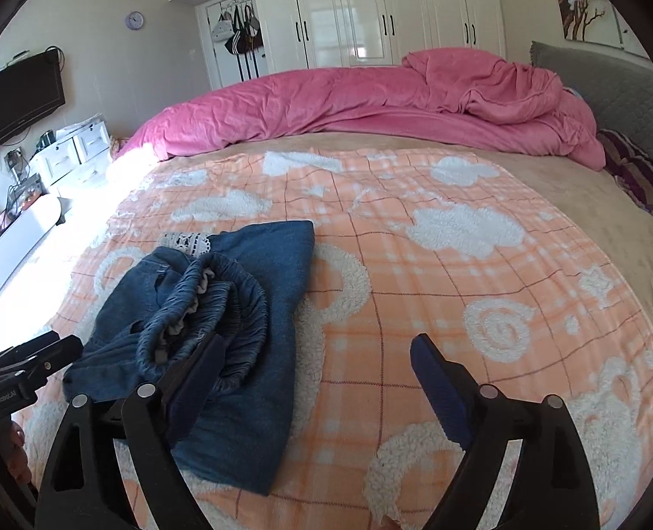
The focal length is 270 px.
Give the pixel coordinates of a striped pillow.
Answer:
[638,173]

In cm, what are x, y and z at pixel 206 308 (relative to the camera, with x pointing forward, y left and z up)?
(15.1, 7.5, -2.7)

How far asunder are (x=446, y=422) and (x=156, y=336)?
14.3 cm

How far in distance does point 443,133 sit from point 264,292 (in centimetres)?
58.6

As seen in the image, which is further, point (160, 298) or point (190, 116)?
point (190, 116)

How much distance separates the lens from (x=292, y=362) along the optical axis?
156 millimetres

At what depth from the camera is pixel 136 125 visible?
1574 mm

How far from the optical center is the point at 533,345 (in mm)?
151

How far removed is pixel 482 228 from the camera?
0.26m

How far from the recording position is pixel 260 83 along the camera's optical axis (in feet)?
2.11

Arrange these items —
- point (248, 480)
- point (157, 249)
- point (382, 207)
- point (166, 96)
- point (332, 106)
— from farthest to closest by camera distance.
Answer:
point (166, 96), point (332, 106), point (382, 207), point (157, 249), point (248, 480)

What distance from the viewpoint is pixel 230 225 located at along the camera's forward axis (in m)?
0.32

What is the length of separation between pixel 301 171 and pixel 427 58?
657 mm

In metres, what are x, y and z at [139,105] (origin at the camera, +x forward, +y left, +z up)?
(1.544, 1.621, 1.411)

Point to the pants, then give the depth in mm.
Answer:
(251, 319), 164 mm

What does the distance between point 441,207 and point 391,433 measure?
262 mm

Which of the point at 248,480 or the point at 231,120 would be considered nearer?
the point at 248,480

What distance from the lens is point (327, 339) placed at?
0.606 feet

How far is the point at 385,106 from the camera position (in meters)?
0.58

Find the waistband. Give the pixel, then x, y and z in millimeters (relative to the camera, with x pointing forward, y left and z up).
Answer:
[229,311], at (162, 63, -30)
